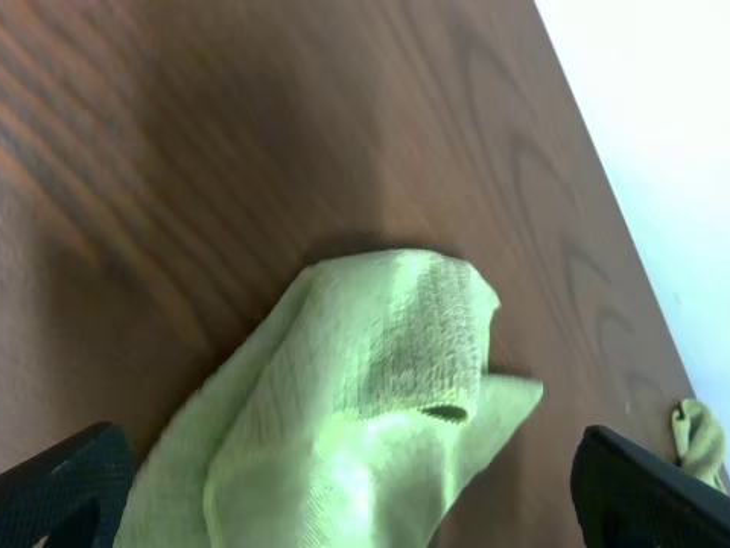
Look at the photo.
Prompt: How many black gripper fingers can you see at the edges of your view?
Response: Two fingers

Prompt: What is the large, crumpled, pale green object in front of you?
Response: It is a piece of cloth.

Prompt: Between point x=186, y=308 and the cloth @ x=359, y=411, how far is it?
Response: around 0.093 metres

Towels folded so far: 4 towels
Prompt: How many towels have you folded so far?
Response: I have folded 4 towels so far.

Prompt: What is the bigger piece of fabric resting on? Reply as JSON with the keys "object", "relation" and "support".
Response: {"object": "fabric", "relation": "on", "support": "brown wood-grain surface"}

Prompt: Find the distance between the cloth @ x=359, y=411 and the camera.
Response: around 0.233 metres

